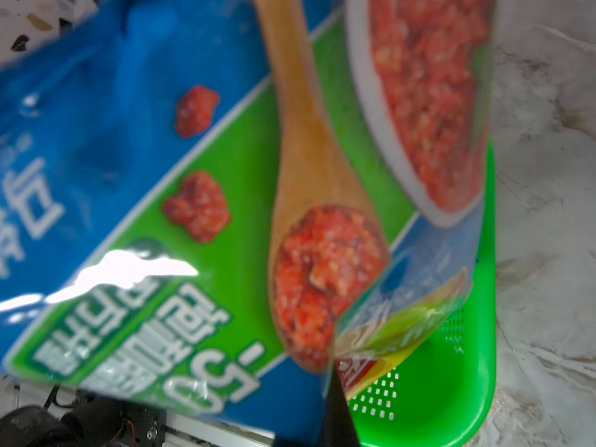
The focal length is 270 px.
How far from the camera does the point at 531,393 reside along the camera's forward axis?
23.5cm

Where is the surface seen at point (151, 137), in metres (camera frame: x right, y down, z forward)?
(-0.025, -0.014, 0.049)

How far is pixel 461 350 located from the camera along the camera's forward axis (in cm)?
19.2

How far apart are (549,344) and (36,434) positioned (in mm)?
564

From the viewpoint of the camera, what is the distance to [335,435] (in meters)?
0.06

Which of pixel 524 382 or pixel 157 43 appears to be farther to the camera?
pixel 524 382

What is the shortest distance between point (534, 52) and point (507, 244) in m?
0.18

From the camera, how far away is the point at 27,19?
23.89 inches

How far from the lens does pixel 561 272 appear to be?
0.763ft

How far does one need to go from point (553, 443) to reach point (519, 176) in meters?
0.22

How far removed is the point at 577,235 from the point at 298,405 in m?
0.30

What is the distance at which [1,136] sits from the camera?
0.05 m

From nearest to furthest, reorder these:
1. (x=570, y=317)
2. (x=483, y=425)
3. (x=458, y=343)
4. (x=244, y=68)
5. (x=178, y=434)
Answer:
(x=244, y=68)
(x=458, y=343)
(x=570, y=317)
(x=483, y=425)
(x=178, y=434)

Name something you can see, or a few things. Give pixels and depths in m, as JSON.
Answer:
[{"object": "blue bag", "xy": [130, 269], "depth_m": 0.052}]

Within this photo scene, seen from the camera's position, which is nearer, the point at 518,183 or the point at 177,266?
the point at 177,266

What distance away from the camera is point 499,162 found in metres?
0.26

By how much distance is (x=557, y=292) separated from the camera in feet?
0.76

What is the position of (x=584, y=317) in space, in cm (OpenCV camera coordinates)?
(25.2, 7.7, 22.3)
